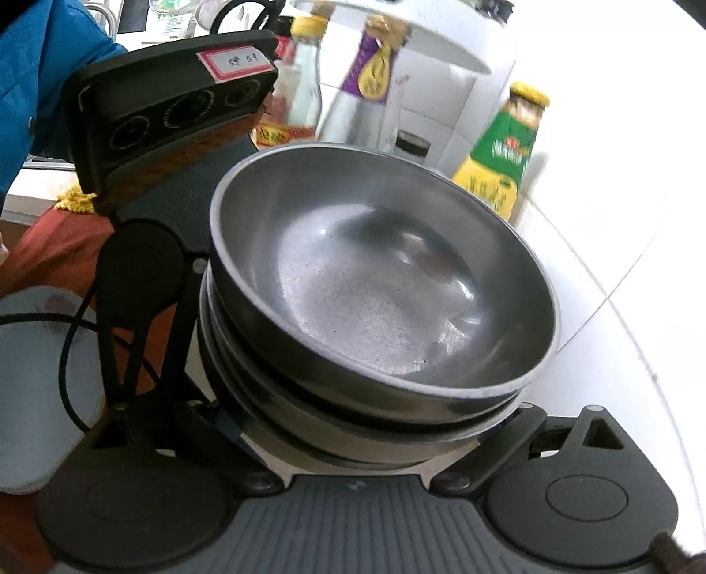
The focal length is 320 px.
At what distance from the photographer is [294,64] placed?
0.24 m

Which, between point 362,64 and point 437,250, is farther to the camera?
point 362,64

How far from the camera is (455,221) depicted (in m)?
0.14

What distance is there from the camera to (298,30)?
0.711 ft

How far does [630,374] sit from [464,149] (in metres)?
0.44

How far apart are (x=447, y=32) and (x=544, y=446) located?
30.5cm

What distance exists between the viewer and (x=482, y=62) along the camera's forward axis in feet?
0.79

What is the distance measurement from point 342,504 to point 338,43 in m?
0.60

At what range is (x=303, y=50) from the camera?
0.23 meters

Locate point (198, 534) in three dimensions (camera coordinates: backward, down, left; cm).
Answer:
(-3.8, 3.6, 2.5)

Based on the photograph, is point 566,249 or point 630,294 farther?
point 566,249

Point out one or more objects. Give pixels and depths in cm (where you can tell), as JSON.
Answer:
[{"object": "pink-edged label", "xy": [234, 62]}, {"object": "purple-labelled bottle", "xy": [371, 75], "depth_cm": 22.1}, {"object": "green-and-yellow bottle", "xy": [503, 159], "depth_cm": 23.7}, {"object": "white tiled wall", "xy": [618, 221], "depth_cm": 16.9}, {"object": "blue sleeve", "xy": [40, 88]}]

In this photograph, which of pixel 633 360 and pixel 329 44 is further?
pixel 329 44

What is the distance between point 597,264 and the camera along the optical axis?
0.610 feet

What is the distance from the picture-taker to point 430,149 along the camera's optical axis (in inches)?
21.67

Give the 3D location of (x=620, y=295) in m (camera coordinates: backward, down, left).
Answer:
(-0.161, -0.007, -0.173)

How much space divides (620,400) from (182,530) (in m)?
0.22

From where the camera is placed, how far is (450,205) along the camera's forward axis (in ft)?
0.45
